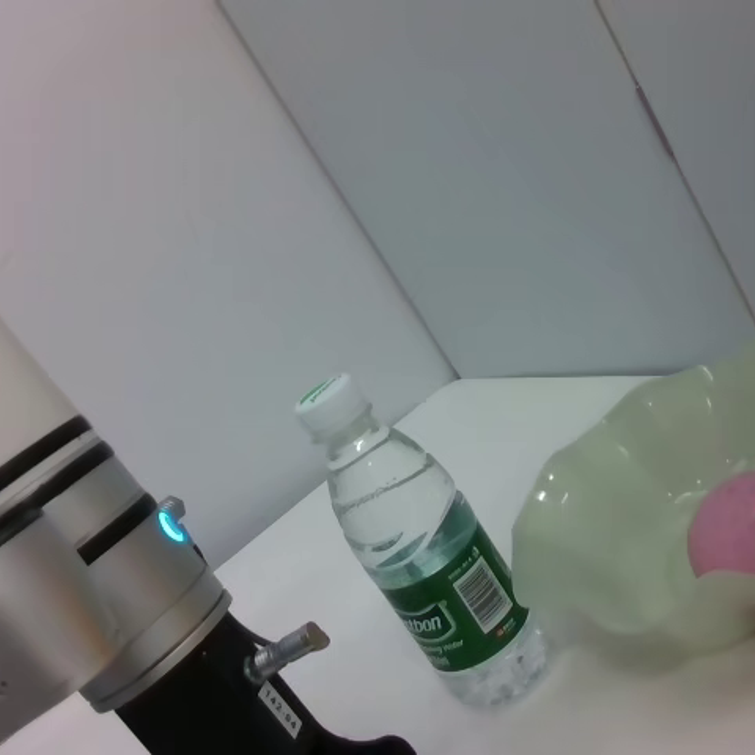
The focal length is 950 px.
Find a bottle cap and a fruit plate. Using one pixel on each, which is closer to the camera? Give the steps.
Bottle cap: at (334, 401), depth: about 43.3 cm
Fruit plate: at (612, 502), depth: about 52.6 cm
Depths: 43.3 < 52.6
Answer: bottle cap
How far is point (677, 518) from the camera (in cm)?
52.3
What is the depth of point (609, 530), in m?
0.517
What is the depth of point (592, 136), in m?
0.617
